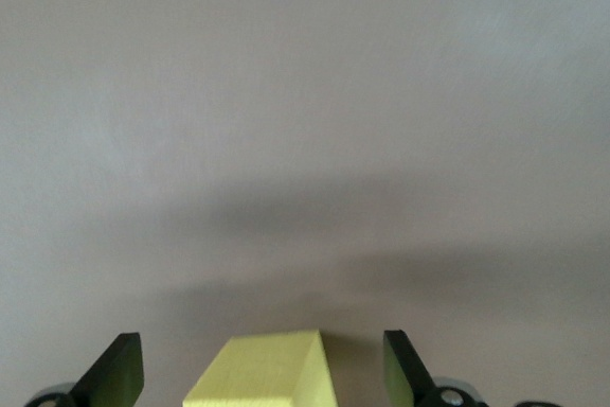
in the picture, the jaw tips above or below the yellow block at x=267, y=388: Above.
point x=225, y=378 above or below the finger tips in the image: Below.
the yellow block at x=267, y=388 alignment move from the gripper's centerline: 0.0 cm to the right / 3.4 cm down.
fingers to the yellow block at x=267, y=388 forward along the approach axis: 1.9 cm.
